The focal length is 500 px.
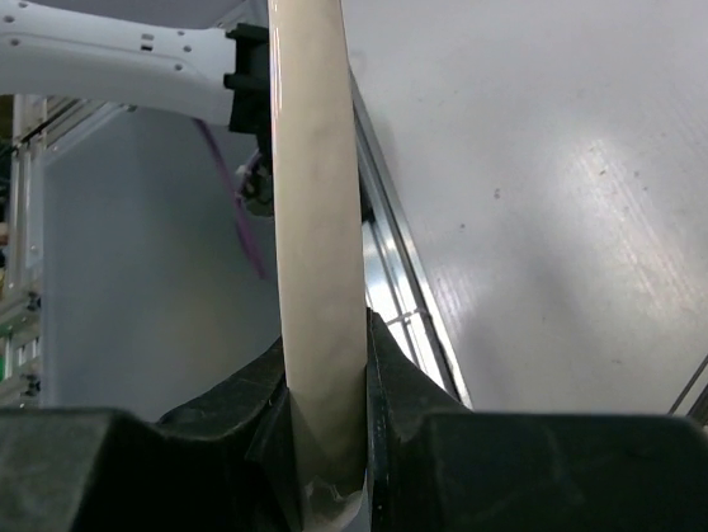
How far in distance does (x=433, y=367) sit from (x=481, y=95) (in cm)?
25.5

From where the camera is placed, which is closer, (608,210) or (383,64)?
(608,210)

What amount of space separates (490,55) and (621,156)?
16.3 cm

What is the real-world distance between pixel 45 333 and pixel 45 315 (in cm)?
2.8

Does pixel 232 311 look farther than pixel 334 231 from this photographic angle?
Yes

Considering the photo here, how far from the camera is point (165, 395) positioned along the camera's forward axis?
0.541m

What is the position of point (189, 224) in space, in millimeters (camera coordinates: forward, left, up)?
(599, 197, 50)

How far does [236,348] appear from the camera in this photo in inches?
20.23

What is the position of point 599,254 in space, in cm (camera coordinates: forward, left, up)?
(37.8, -18.8, 0.9)

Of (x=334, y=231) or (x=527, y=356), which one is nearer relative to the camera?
(x=334, y=231)

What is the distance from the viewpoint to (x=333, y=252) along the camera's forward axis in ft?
0.300

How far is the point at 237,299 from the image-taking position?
531 millimetres

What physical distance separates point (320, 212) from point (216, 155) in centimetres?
55.4

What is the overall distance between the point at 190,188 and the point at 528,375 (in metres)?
0.448

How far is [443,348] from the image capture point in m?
0.415

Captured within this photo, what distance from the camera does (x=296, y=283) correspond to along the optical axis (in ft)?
0.298

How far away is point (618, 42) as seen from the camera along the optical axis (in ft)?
1.367

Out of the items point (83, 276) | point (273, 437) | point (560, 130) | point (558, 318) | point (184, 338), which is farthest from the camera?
point (83, 276)

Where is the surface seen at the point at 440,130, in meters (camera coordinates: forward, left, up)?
(0.475, -0.083, 0.130)

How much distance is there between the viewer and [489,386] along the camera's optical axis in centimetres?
39.0

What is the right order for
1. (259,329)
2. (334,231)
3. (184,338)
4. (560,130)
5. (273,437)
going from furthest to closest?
(184,338)
(259,329)
(560,130)
(334,231)
(273,437)

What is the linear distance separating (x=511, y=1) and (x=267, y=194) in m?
0.313

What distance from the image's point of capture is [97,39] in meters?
0.362
